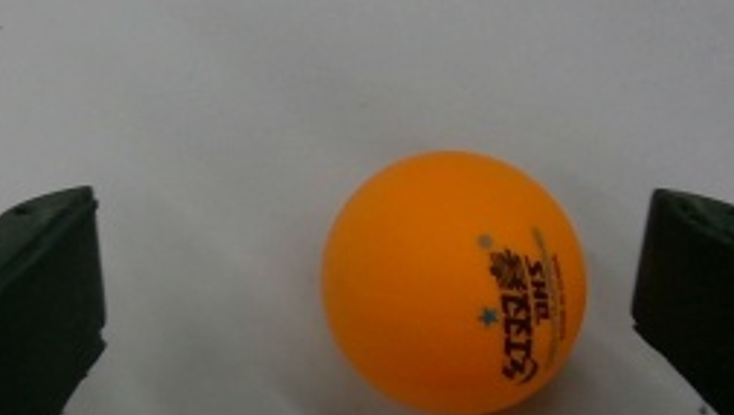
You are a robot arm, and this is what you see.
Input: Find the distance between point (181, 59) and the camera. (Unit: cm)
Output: around 13.5 cm
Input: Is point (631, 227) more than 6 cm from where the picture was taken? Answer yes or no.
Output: yes
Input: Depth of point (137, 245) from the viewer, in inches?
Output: around 4.6 in
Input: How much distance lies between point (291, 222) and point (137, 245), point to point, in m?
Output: around 0.030 m
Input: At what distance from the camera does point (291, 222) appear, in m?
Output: around 0.122 m
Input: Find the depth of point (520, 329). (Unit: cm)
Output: around 8.3 cm
